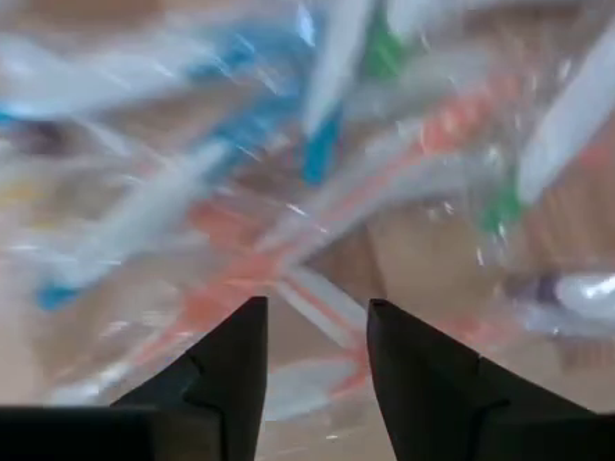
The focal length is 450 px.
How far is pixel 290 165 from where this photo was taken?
0.130 metres

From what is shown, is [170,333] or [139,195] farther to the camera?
[170,333]

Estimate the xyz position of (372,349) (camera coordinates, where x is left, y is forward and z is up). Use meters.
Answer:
(-0.014, 0.101, -0.026)

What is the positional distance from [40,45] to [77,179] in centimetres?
4.9

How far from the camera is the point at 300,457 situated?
152mm

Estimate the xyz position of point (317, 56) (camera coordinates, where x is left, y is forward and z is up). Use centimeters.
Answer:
(-0.2, 11.5, 4.4)

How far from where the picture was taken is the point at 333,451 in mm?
150

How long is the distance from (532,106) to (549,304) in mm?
56

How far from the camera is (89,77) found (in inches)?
4.57

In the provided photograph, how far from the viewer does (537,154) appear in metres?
0.111

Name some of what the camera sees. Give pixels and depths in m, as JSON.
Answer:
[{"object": "orange-pink toothbrush", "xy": [297, 271], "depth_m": 0.142}]

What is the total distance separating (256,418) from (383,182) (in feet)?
0.237

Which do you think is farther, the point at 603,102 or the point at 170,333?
the point at 170,333

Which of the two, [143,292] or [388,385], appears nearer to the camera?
[388,385]

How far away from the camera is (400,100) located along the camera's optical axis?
0.431 ft

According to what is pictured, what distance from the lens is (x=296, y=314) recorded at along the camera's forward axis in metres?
0.147

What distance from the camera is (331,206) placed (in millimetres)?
127

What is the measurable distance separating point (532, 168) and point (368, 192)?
40 mm
